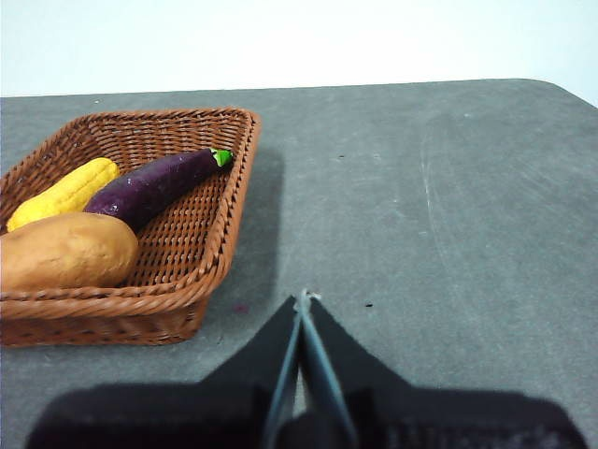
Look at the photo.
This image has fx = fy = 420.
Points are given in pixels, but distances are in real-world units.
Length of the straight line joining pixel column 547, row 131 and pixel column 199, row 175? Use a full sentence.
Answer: Going straight from pixel column 547, row 131 to pixel column 199, row 175 covers 43.1 cm.
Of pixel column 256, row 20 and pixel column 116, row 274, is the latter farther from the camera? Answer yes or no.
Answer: No
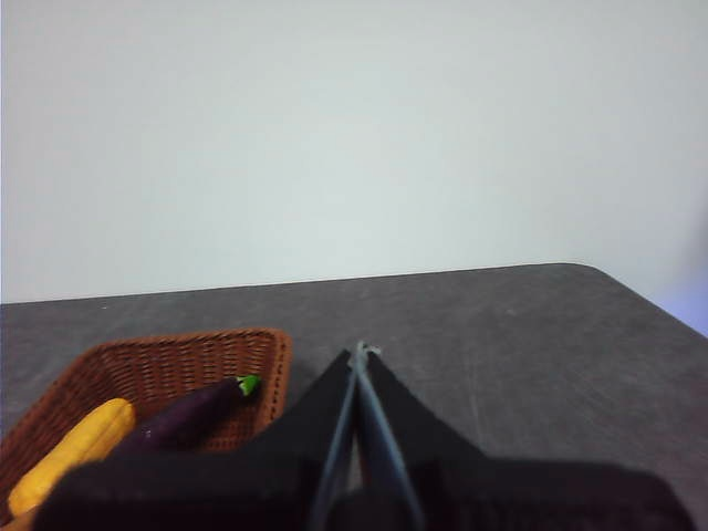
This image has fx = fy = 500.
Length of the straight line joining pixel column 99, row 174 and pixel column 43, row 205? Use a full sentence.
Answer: Going straight from pixel column 99, row 174 to pixel column 43, row 205 covers 9.3 cm.
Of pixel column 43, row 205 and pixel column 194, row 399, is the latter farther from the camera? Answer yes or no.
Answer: No
